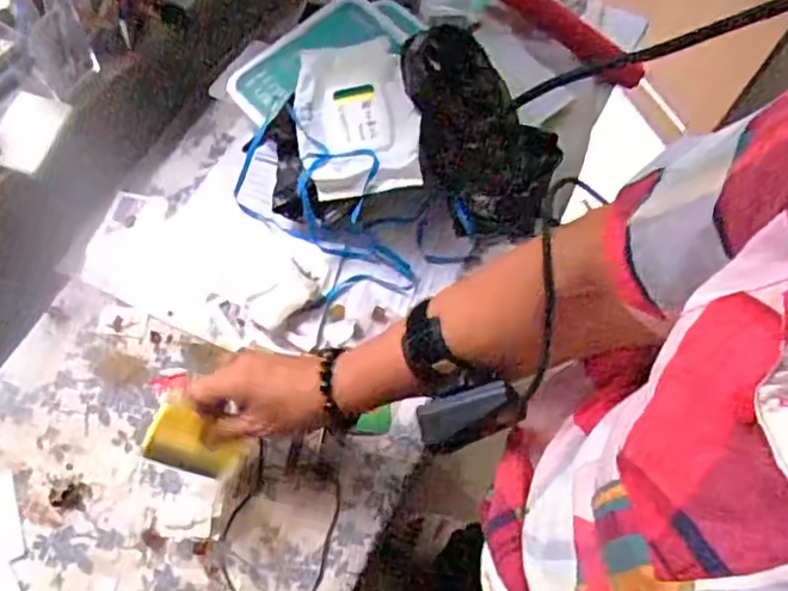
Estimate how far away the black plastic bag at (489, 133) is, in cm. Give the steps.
Endpoints: (406, 40), (537, 224)
Real size ~ 22.7 cm
Size in the image = sqrt((537 - 406)**2 + (224 - 40)**2) = 226 px
Focal length ~ 690 px
Depth = focal length * real size / size in the image = 690 * 22.7 / 226 = 69.3 cm
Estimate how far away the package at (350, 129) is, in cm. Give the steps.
Endpoints: (359, 43), (359, 197)
Real size ~ 15.6 cm
Size in the image = 197 - 43 = 154 px
Depth = focal length * real size / size in the image = 690 * 15.6 / 154 = 69.9 cm
